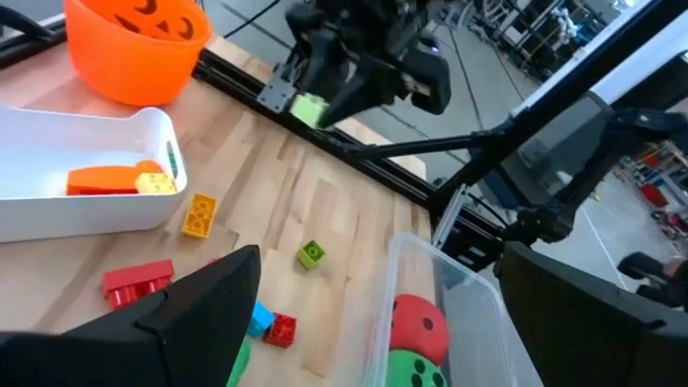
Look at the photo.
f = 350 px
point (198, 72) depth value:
25.1 inches
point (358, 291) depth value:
21.3 inches
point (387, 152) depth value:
27.6 inches
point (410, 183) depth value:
31.2 inches
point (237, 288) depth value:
3.5 inches
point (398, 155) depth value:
27.6 inches
